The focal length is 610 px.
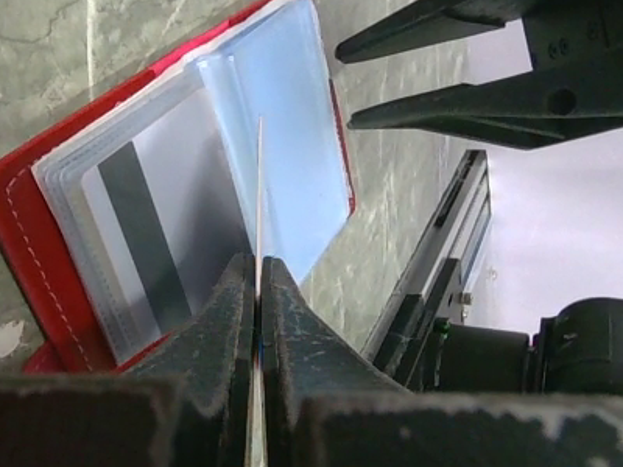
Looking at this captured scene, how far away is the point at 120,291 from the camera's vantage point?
0.455ft

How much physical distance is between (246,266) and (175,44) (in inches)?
2.90

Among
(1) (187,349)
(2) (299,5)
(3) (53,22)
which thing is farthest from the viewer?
(2) (299,5)

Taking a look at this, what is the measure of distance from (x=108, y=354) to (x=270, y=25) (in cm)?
11.6

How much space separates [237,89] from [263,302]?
90 mm

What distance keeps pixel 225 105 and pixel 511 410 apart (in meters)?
0.152

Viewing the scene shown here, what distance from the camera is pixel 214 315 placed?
0.337 ft

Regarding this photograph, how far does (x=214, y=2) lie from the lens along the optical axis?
0.603ft

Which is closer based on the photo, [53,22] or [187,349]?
[187,349]

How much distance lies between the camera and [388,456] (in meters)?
0.032

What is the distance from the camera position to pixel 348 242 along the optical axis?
0.298m

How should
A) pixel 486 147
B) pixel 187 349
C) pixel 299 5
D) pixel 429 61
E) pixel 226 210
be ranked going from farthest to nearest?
pixel 486 147 > pixel 429 61 > pixel 299 5 > pixel 226 210 > pixel 187 349

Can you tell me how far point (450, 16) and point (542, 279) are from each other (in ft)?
1.768

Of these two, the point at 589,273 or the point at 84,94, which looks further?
the point at 589,273

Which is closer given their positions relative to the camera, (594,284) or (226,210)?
(226,210)

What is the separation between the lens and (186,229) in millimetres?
159

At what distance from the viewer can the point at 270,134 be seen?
0.653ft

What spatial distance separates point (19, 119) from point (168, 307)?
2.34 inches

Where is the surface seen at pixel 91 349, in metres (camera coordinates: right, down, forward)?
(-0.050, 0.026, 0.136)

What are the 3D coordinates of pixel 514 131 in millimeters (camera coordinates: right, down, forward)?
(78, -40, 240)

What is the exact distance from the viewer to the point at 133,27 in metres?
0.151

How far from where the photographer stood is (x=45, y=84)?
0.417 feet

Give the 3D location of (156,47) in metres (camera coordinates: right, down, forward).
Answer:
(-0.042, -0.050, 0.160)
